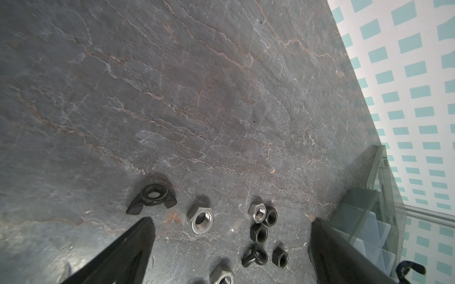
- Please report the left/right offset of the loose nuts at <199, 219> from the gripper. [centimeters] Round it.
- left by 3 cm
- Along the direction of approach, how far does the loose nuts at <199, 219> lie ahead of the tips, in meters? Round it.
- 0.05 m
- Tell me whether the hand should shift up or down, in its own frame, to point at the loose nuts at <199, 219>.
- down
